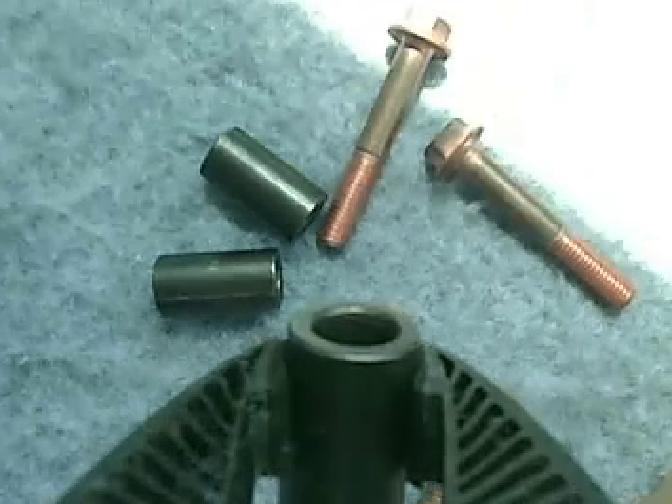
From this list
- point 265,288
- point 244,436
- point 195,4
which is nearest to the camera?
point 244,436

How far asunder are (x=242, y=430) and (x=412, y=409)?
0.076ft

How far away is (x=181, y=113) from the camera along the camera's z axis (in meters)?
0.260

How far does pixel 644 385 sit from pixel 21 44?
212mm

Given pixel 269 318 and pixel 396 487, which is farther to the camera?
pixel 269 318

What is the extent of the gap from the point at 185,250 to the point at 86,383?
0.154 feet

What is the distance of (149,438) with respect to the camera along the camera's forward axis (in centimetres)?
9.8

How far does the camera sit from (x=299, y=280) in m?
0.256

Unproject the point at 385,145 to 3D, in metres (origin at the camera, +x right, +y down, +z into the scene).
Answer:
(0.015, -0.031, 0.251)

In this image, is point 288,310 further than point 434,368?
Yes

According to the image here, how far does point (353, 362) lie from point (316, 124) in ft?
0.526

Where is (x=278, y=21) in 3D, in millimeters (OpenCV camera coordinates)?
(-17, -71, 262)

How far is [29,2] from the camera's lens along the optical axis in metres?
0.263

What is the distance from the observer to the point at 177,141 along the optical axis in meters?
0.260

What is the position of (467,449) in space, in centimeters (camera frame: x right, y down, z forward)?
(1.5, 2.3, 9.9)

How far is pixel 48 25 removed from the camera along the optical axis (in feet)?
0.862

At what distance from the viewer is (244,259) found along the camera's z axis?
0.244 m

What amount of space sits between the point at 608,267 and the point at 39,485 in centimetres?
17.5

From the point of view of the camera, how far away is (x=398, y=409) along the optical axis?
0.113 metres

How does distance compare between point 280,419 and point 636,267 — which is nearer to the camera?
point 280,419

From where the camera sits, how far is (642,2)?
260 millimetres

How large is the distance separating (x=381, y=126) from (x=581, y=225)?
6.8cm

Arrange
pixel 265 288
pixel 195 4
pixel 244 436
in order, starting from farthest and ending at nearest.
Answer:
1. pixel 195 4
2. pixel 265 288
3. pixel 244 436
